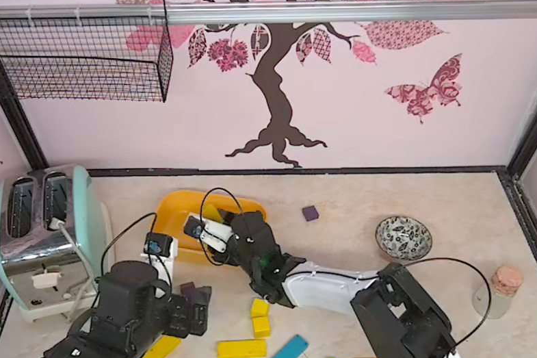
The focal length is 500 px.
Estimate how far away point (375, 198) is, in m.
1.195
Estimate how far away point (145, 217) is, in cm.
57.9
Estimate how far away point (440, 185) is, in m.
1.208
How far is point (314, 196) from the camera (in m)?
1.196
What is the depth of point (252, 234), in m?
0.808
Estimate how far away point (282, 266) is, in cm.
83.5
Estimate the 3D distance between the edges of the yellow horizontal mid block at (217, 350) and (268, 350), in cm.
9.6
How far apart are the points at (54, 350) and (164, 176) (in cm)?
71.2
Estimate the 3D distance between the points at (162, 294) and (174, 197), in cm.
42.5
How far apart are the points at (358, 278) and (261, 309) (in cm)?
33.1
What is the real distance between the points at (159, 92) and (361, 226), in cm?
53.4
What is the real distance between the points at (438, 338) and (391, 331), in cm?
6.7
